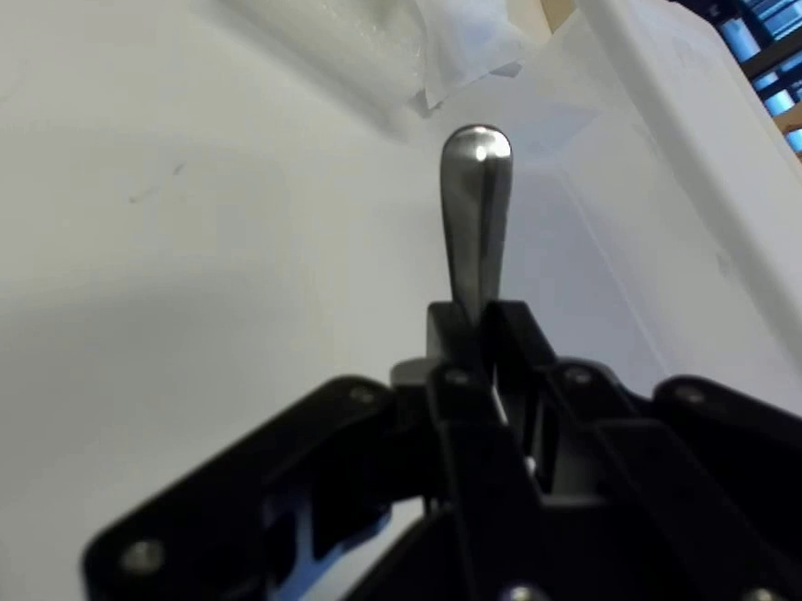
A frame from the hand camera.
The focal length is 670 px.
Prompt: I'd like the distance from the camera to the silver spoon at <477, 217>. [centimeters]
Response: Approx. 16.9 centimeters.

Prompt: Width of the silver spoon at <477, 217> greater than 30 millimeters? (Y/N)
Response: N.

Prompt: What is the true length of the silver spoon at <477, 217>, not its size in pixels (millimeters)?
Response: Approx. 50 millimeters.

